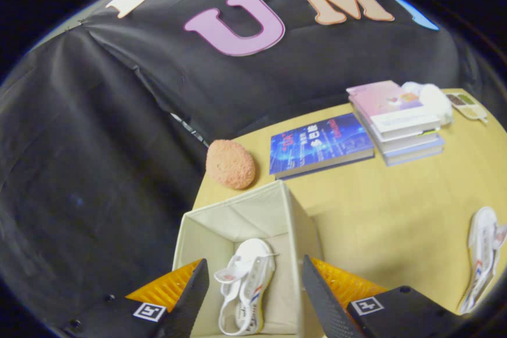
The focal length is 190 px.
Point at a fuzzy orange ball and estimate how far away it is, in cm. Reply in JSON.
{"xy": [230, 164], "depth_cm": 49.4}
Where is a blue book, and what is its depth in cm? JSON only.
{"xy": [318, 143], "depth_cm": 44.7}
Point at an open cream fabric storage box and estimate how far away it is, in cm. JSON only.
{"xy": [294, 229], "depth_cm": 20.0}
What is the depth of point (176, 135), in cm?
73.5
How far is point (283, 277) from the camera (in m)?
0.32
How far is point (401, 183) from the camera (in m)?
0.31
